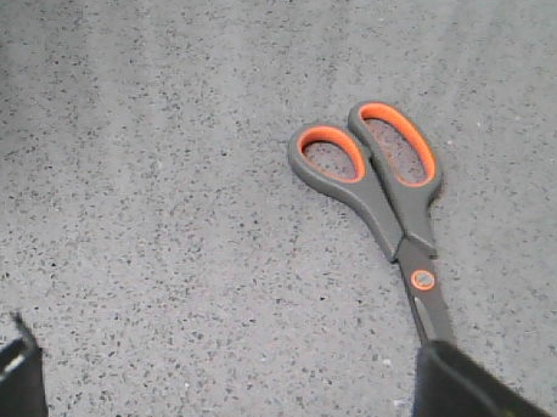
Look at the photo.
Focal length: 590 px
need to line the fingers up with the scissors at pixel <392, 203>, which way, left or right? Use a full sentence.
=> The lateral correction needed for the scissors at pixel <392, 203> is to the right.
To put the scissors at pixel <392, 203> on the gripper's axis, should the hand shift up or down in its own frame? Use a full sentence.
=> In the gripper's own frame, the vertical direction toward the scissors at pixel <392, 203> is down.
